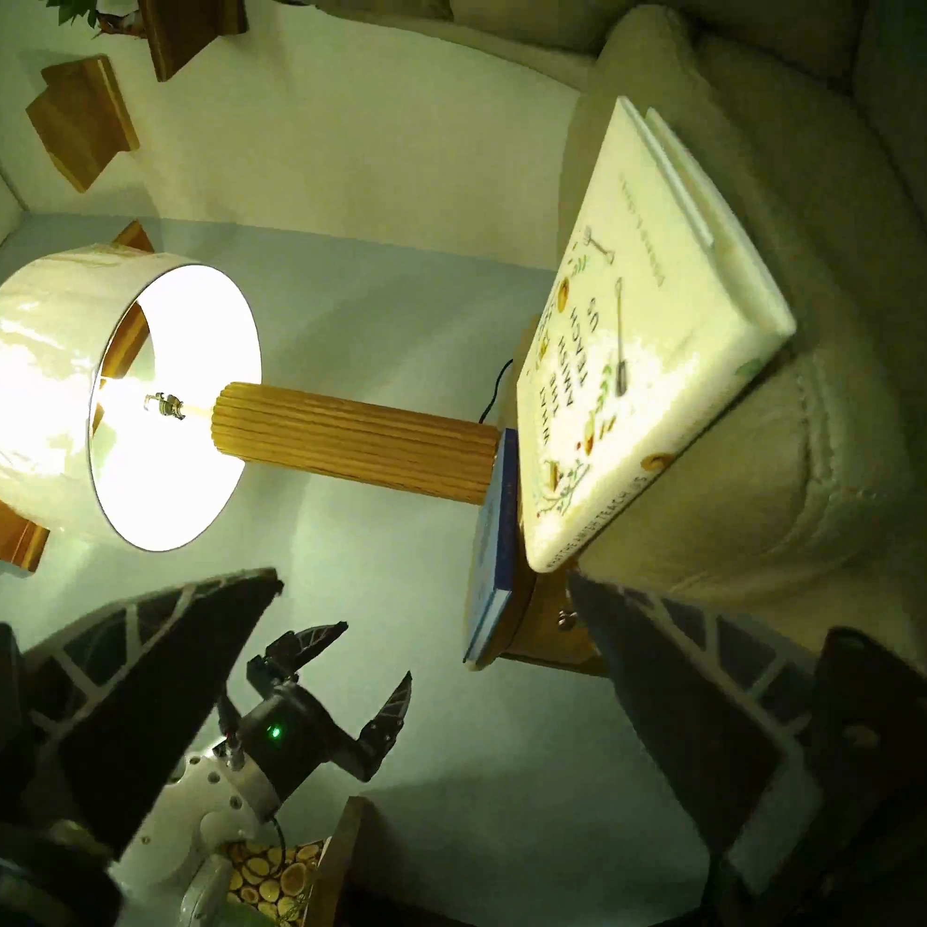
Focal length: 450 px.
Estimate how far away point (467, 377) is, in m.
1.17
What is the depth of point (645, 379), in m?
0.14
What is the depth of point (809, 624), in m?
0.14
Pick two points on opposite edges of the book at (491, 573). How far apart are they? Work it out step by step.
True span ≈ 23.6 cm
Opposite edges: (482, 652), (509, 429)
Apparent span = √((509 - 482)² + (652 - 429)²) = 225 px
